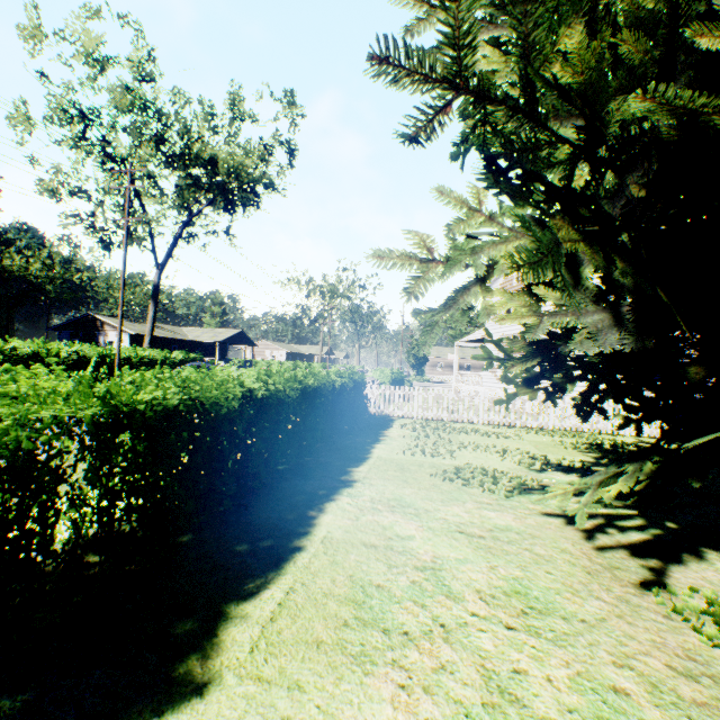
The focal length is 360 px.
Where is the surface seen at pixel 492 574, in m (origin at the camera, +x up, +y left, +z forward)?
(-2.14, -1.32, 3.59)

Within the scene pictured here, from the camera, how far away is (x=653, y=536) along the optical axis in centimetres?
468

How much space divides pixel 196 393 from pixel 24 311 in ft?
338

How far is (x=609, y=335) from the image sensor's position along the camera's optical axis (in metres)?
3.81

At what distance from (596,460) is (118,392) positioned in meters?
10.0

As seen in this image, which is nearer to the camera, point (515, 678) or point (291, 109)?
point (515, 678)

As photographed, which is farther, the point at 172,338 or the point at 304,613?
the point at 172,338

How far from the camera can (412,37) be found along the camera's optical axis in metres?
4.45

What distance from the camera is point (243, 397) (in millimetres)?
4895

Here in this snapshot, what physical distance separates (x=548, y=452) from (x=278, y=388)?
24.6 ft

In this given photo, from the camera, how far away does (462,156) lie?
6602 mm

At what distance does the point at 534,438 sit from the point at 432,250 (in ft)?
31.1

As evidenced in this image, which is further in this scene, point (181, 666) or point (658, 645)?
point (658, 645)

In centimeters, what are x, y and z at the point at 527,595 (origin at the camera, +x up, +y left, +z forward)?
(-214, -152, 328)

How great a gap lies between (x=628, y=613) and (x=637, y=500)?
1.49 m

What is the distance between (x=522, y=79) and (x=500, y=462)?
295 inches

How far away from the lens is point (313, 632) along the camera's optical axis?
2.69m

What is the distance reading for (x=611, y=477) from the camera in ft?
16.5

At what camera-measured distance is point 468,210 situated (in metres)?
4.22

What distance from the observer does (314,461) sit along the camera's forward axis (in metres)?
7.39

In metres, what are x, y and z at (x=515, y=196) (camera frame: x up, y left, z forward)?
(1.02, -0.97, 2.24)

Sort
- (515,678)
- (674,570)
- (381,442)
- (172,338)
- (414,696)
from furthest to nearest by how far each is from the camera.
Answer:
(172,338)
(381,442)
(674,570)
(515,678)
(414,696)

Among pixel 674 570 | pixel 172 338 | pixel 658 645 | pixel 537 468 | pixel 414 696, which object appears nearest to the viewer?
pixel 414 696
